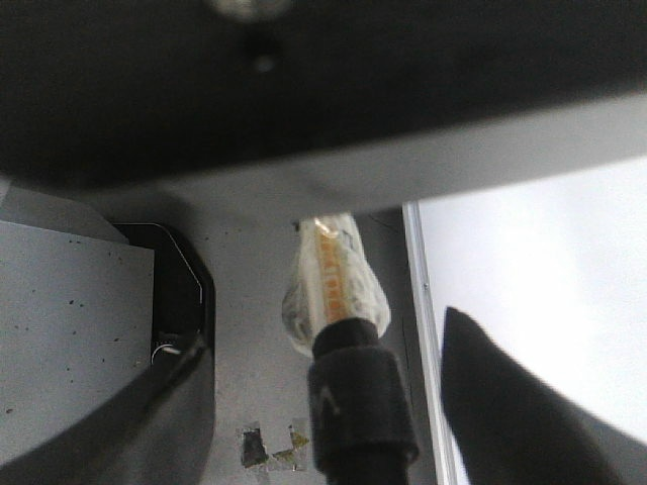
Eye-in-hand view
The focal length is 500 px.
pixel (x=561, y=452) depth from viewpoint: 2.6 inches
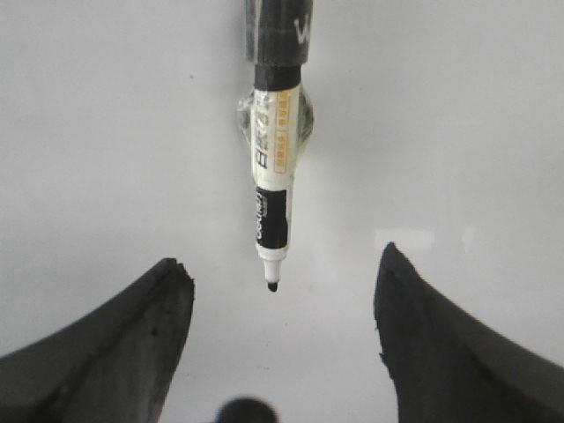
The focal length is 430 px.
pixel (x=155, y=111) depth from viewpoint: 6.8 inches
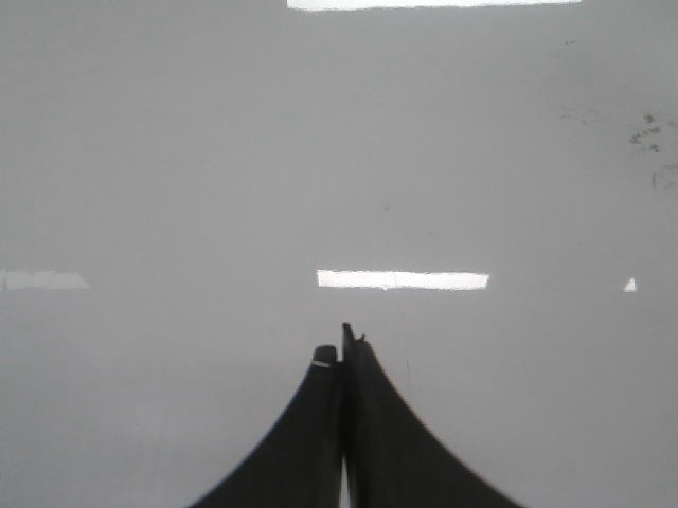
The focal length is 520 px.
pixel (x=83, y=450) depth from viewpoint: 14.2 inches
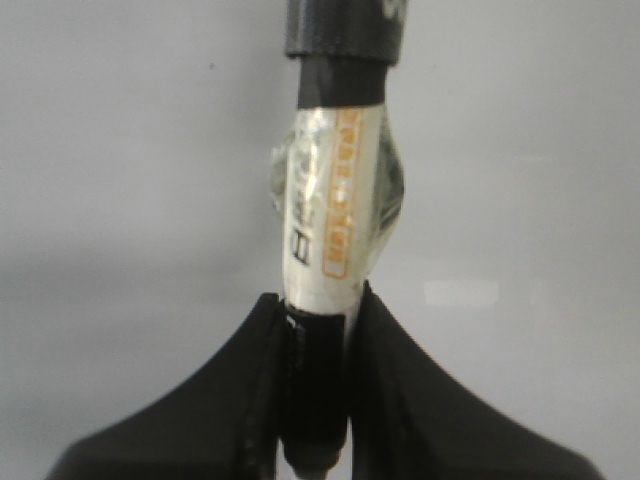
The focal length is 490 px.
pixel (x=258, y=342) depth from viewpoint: 3.7 inches
